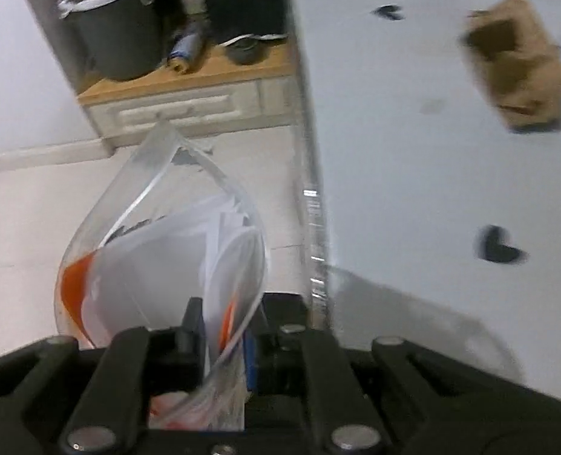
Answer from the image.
What's the range from the camera to pixel 105,14? Tell me briefly.
Pixel 105,14 sits about 36.8 inches away.
Is pixel 470,228 or is pixel 96,224 the farther one from the camera? Tell me briefly.
Pixel 470,228 is the more distant one.
Let me know the depth of pixel 309,129. Tell me briefly.
Around 12.5 inches.
the depth at pixel 81,180? Tell me briefly.
It's roughly 50.1 inches from the lens.
distance from camera to pixel 34,322? Tell me briefly.
Estimated at 40.9 inches.
How far from the camera would you say pixel 26,325 is? Tell me briefly.
40.8 inches from the camera.
